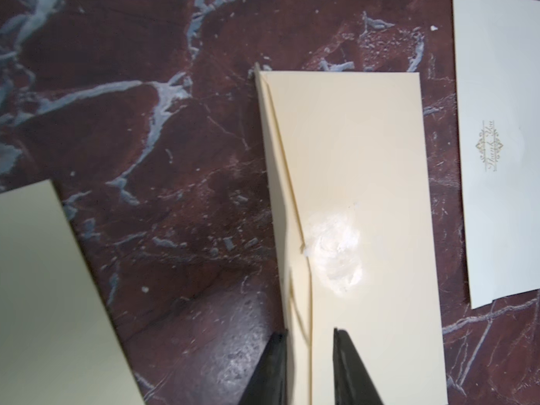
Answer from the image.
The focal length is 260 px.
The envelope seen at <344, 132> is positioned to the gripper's right.
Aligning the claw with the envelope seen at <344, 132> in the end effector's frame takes 2 cm right and 5 cm up.
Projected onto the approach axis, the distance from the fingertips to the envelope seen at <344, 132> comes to 10 cm.
